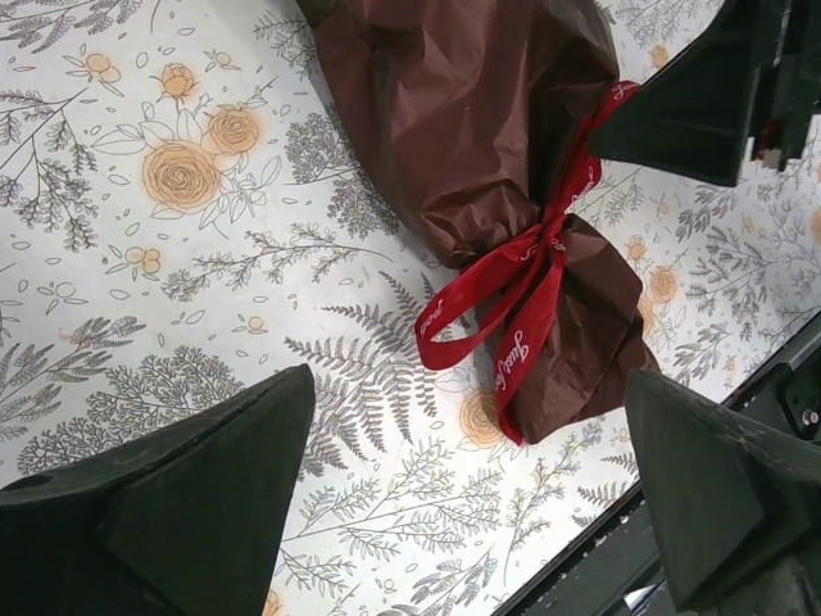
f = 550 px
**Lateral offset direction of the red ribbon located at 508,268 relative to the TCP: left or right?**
right

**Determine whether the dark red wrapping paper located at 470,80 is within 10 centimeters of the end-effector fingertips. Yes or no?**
no

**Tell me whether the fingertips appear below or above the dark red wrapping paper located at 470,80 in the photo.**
below

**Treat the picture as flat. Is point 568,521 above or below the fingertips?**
below

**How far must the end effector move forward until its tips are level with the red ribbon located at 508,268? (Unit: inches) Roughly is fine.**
~6 inches

